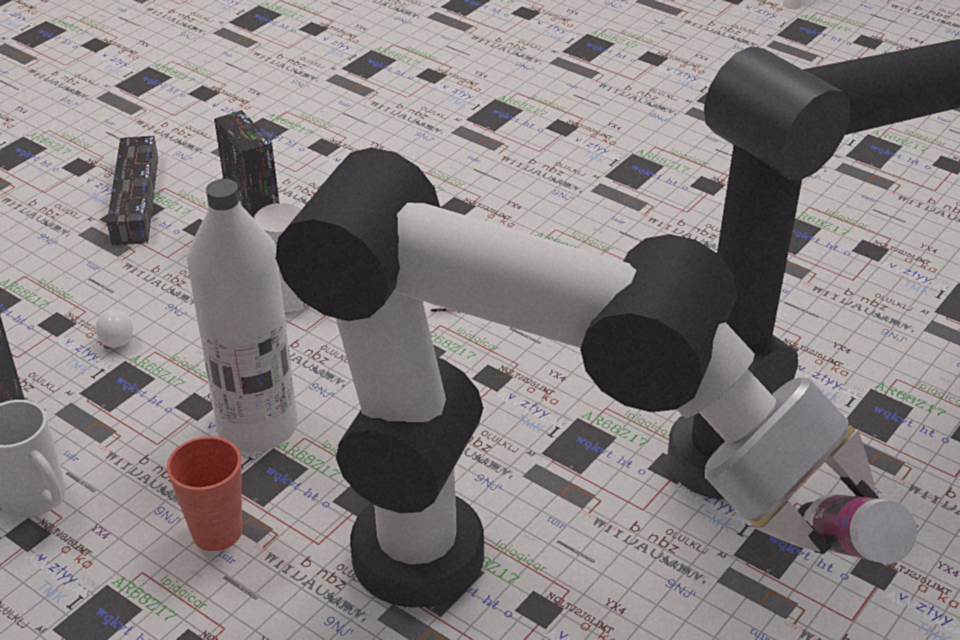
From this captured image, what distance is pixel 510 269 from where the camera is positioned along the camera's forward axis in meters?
1.17

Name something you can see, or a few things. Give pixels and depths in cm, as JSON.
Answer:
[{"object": "box", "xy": [133, 191], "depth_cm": 187.3}]

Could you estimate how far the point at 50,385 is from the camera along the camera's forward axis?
165.1 cm

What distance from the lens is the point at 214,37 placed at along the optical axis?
2245mm

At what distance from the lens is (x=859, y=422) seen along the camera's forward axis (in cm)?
159.1

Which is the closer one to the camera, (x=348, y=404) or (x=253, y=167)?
(x=348, y=404)

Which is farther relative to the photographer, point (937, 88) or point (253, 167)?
point (253, 167)

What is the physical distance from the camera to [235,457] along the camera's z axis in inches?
56.51

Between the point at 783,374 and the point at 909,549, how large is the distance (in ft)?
1.07

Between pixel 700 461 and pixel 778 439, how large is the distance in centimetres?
33.4

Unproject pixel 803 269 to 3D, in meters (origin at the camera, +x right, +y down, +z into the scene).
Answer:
(0.394, -0.061, 1.795)

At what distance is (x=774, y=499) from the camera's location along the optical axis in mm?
1168

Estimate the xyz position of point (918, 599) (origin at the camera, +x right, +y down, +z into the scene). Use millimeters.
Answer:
(418, 267, 1407)

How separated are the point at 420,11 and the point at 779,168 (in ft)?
3.82

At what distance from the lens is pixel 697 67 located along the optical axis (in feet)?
7.09

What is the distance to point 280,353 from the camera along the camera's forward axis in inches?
59.42

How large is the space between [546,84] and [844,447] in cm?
105.3

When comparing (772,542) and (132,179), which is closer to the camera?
(772,542)
